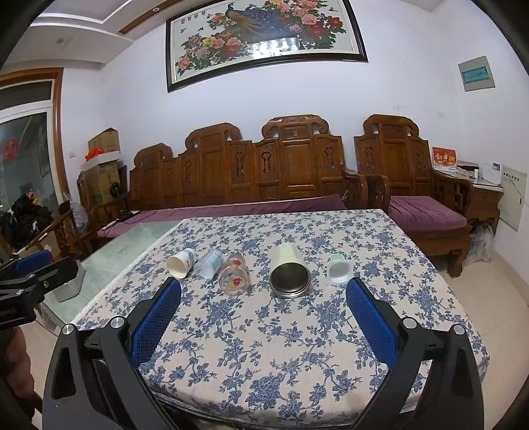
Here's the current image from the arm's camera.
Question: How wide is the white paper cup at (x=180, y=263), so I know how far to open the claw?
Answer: 6.7 centimeters

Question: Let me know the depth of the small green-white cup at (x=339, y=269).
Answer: 43.5 centimeters

